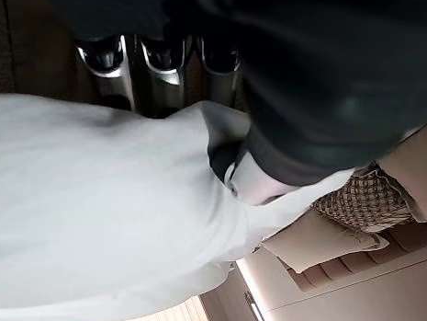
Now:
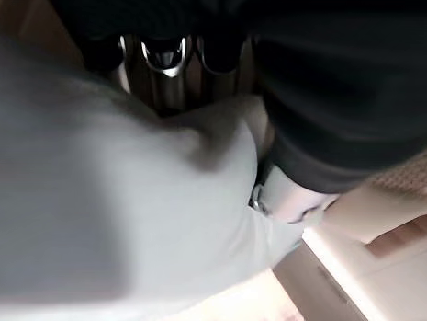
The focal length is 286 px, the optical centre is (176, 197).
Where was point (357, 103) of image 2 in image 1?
on the gripper
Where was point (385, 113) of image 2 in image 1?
on the gripper
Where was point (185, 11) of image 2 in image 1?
on the gripper
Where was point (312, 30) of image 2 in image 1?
on the gripper
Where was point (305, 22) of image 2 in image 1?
on the gripper
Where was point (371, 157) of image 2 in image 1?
on the gripper
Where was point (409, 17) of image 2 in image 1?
on the gripper
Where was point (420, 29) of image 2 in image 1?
on the gripper
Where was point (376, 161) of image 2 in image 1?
on the gripper
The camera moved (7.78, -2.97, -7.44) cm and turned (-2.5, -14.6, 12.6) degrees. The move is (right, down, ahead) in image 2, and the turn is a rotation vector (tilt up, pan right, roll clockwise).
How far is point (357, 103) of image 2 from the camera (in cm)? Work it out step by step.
Match in image 1: it moves with the camera, so can't triangulate
Estimated depth ≈ 6.8 cm
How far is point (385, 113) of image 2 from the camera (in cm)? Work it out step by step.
Match in image 1: it moves with the camera, so can't triangulate
Estimated depth ≈ 6.8 cm
